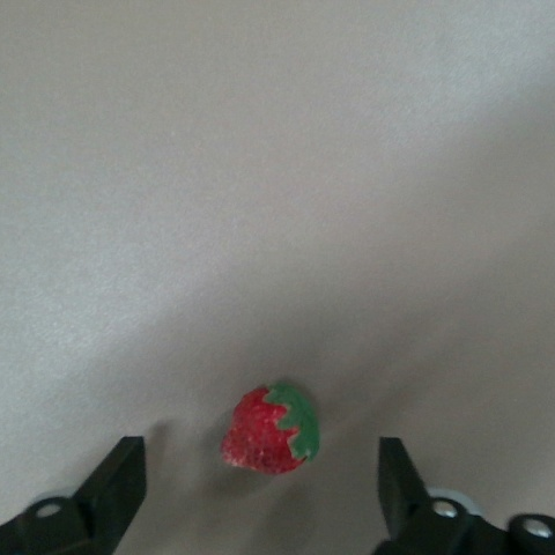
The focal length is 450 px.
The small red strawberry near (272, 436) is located 16 mm from the end effector's fingertips.
